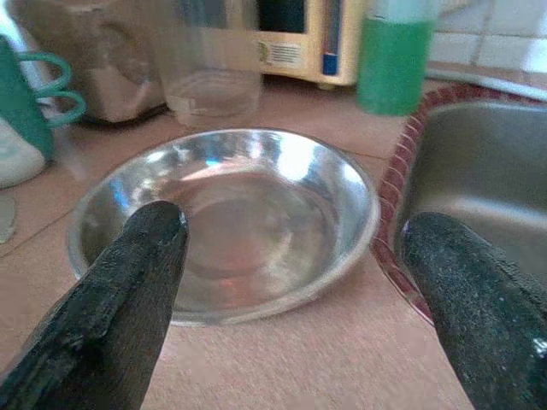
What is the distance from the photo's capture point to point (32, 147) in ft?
0.840

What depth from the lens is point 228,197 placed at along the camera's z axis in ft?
0.789

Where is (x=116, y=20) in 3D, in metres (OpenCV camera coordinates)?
(-0.128, -0.149, 0.275)

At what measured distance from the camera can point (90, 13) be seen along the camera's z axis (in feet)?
0.870

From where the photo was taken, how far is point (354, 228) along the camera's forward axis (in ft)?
0.612

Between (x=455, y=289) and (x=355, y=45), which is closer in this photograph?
(x=455, y=289)

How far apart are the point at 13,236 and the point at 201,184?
125 millimetres

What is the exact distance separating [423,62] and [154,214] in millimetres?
303

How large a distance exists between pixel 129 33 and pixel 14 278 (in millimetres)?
208

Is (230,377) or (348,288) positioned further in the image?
(348,288)

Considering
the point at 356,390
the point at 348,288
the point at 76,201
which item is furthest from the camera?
the point at 76,201

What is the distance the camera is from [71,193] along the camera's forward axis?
10.08 inches

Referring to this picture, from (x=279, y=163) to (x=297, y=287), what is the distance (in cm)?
9.9

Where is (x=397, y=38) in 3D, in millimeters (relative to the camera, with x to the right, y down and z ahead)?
(103, -141, 286)

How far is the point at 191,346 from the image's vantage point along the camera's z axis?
0.157m

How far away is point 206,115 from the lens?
1.045 feet

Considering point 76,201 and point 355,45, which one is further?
point 355,45

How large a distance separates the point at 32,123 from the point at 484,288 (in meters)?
0.298

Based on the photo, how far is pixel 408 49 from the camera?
0.956ft

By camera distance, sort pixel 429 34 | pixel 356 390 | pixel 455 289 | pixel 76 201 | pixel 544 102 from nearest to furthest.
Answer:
pixel 455 289 → pixel 356 390 → pixel 76 201 → pixel 429 34 → pixel 544 102

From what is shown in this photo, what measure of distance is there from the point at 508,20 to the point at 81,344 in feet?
1.670

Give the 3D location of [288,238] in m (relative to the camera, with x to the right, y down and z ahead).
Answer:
(0.008, 0.020, 0.209)

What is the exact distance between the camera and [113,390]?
61 mm
